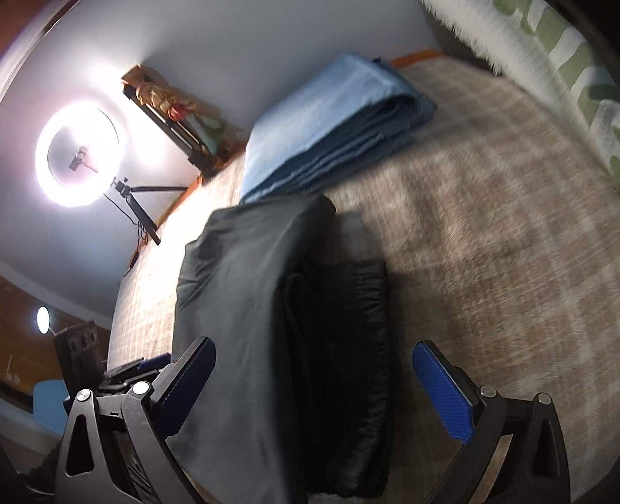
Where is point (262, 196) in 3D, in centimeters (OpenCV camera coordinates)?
(-5.3, -7.3, 24.3)

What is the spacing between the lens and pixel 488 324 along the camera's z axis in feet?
0.373

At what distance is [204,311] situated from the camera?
0.714 ft

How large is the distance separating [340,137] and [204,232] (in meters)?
0.186

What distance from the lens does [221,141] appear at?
0.416m

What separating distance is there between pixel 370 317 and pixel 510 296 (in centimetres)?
9.5

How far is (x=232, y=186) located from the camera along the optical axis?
36.1cm

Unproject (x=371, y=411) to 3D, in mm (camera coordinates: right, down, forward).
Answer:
(30, 75, 103)

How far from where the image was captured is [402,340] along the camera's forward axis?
0.465 feet

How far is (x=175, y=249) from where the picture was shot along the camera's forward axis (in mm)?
397

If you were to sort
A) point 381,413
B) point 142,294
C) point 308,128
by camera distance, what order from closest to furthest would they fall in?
point 381,413
point 308,128
point 142,294

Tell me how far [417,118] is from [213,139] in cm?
38.5

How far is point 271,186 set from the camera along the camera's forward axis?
9.52 inches

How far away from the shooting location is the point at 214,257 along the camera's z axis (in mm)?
245

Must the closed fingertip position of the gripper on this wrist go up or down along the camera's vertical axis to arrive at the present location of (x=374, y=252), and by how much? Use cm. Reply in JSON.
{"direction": "up", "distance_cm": 4.7}

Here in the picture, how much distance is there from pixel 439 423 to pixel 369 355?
0.221 feet

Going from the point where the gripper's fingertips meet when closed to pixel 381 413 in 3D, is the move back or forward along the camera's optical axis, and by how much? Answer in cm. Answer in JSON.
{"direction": "back", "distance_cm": 2.8}

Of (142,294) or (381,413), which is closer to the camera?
(381,413)

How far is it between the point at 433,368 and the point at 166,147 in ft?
1.990

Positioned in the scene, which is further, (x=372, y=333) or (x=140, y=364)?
(x=140, y=364)

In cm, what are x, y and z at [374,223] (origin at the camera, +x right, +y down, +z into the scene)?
(5.0, -3.5, 18.9)

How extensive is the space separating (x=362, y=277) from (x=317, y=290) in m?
0.029

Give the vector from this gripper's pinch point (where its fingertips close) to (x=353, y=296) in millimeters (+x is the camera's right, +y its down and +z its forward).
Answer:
(22, -18, 8)

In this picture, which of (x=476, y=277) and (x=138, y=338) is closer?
(x=476, y=277)

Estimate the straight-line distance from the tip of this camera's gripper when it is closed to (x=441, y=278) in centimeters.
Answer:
9.0

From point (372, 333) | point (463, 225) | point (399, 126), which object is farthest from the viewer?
point (399, 126)

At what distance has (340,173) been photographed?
223 mm
